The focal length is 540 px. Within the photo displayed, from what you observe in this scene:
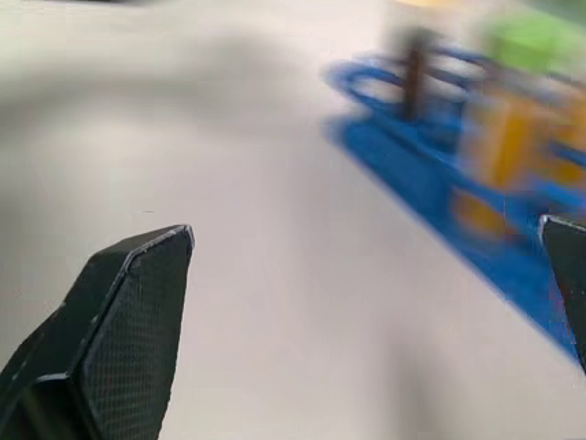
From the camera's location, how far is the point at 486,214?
0.245m

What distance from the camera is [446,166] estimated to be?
0.262m

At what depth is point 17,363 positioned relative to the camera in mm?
63

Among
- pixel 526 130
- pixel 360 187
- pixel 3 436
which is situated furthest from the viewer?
pixel 360 187

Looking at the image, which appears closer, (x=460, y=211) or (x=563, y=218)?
(x=563, y=218)

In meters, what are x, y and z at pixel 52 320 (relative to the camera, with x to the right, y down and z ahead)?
(-0.030, 0.012, 0.068)

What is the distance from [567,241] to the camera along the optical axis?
94 mm

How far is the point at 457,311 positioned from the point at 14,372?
0.701 ft

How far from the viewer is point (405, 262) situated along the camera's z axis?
271mm

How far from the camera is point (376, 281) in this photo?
0.259 metres

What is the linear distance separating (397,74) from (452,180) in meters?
0.071

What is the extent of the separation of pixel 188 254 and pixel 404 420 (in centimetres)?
13.1

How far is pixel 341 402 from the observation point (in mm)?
206

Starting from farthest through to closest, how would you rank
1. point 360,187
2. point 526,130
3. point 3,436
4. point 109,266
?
1. point 360,187
2. point 526,130
3. point 109,266
4. point 3,436

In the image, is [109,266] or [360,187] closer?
[109,266]

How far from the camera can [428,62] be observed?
0.286 meters

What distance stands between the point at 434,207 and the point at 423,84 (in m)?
0.069

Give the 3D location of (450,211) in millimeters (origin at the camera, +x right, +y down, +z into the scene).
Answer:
(79, -4, 268)

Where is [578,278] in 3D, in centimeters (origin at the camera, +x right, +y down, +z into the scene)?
(4.9, 1.0, 8.9)

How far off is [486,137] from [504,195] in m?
0.029

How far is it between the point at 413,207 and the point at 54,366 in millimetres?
251

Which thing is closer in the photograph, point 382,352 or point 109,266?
point 109,266

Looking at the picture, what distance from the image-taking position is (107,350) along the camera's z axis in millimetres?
68
